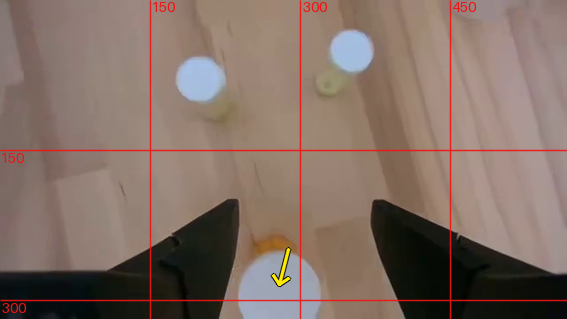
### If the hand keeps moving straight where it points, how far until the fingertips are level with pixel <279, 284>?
Pixel <279, 284> lies ahead of the gripper tips, along the gripper axis, by 21 millimeters.

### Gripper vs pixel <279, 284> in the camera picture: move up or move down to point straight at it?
Pointing the TCP at pixel <279, 284> means moving it in the image down.

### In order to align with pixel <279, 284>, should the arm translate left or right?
In the photo, pixel <279, 284> is found to the left of the gripper.

